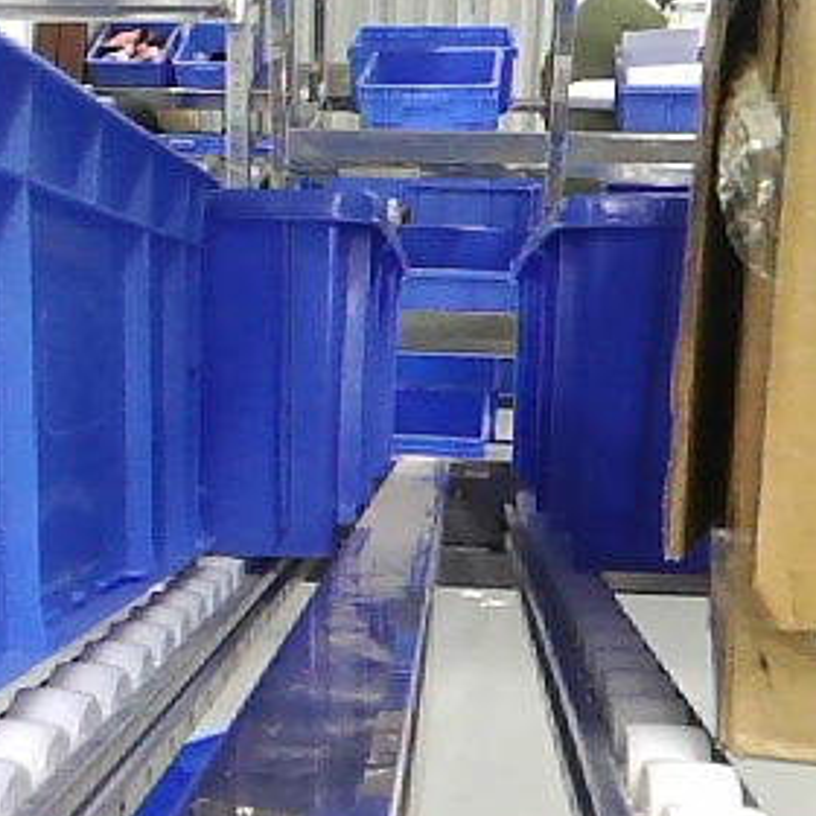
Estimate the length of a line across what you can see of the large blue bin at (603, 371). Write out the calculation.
Physical span: about 17.2 cm
Edges: (595, 195), (613, 568)
Span in the image = sqrt((613 - 595)^2 + (568 - 195)^2) = 373 px
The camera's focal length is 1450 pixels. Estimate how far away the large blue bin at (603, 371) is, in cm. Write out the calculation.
Distance = focal length * physical span / span in the image = 1450 * 17.2 / 373 = 66.9 cm
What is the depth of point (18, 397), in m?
0.371
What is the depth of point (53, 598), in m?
0.426
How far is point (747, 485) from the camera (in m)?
0.334
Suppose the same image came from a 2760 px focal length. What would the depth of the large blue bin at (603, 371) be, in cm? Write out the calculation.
Distance = focal length * physical span / span in the image = 2760 * 17.2 / 373 = 127.3 cm
